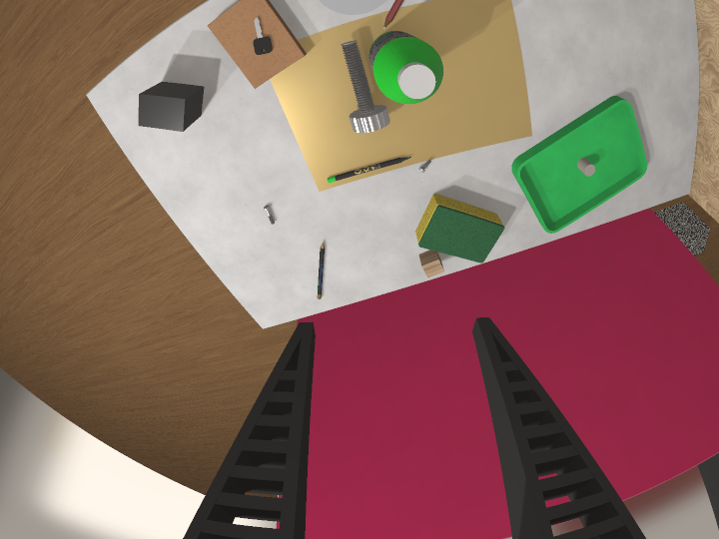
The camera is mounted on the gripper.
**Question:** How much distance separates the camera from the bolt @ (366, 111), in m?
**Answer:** The bolt @ (366, 111) sits about 0.41 metres away.

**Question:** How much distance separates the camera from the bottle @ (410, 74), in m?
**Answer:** The bottle @ (410, 74) sits about 0.26 metres away.

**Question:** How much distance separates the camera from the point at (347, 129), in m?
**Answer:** The point at (347, 129) sits about 0.46 metres away.

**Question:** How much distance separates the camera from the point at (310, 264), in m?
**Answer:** The point at (310, 264) sits about 0.61 metres away.

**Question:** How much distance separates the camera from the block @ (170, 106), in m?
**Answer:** The block @ (170, 106) sits about 0.36 metres away.

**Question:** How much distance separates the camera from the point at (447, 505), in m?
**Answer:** The point at (447, 505) sits about 0.47 metres away.

